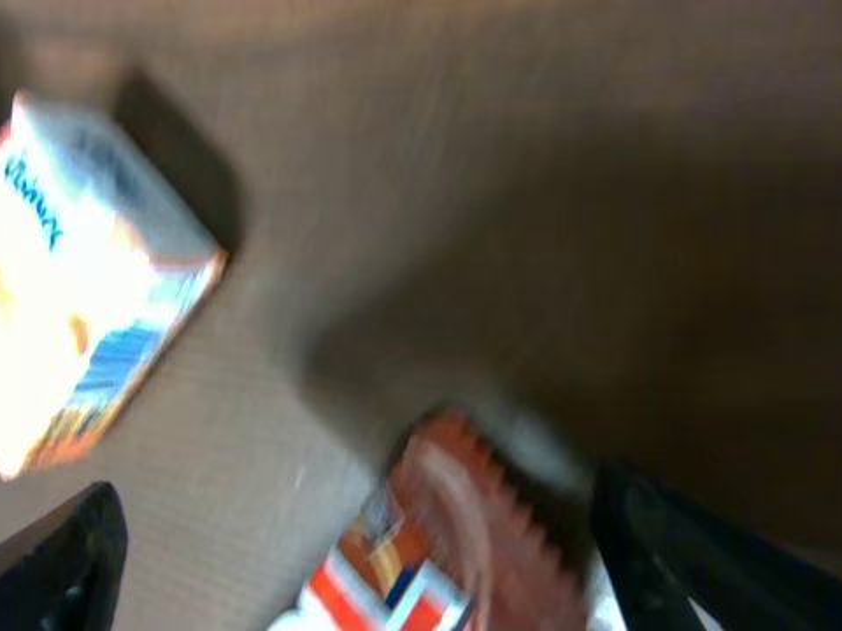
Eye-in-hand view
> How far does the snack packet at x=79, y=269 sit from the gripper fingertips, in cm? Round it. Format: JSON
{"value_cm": 7}
